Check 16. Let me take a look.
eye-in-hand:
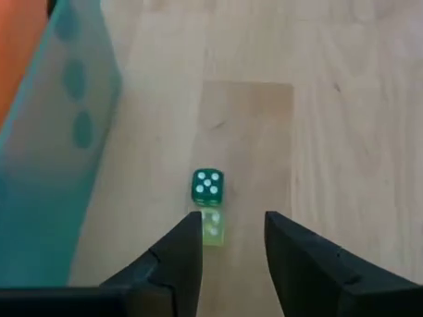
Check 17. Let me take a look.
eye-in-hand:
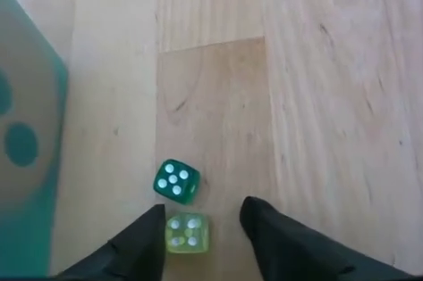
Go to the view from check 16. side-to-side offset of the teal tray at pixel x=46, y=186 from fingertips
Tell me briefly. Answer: Just about 0.07m to the left.
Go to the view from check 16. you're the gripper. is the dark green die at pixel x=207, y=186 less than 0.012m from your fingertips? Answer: no
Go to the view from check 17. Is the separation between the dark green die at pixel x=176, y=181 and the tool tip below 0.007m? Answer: no
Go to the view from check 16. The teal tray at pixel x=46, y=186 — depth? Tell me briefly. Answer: Roughly 0.10m from the viewpoint.
